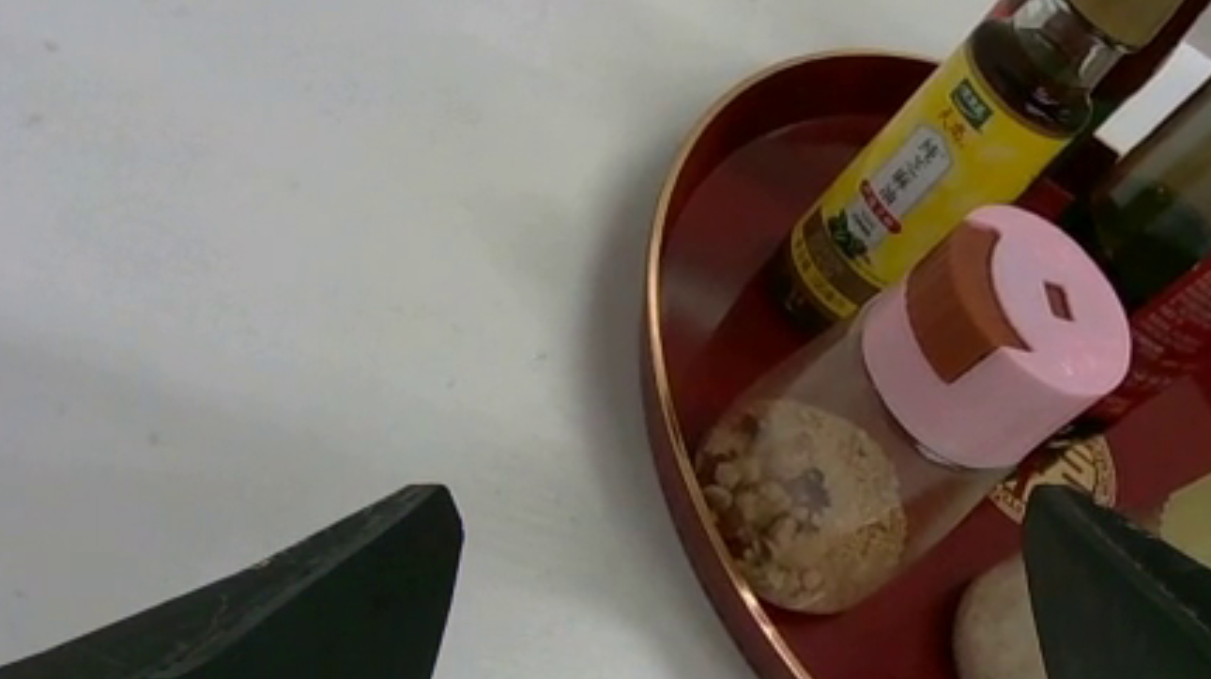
**Question:** What width must the gripper clear to close on the pink-capped bottle near (857, 455) in cm?
**Answer:** approx. 5.0 centimeters

**Question:** How long is the pink-capped bottle near (857, 455), as best you can tell in cm?
**Answer:** approx. 11.1 centimeters

**Question:** What's the range from the camera to the pink-capped bottle near (857, 455) in cm?
**Answer:** approx. 24.4 centimeters

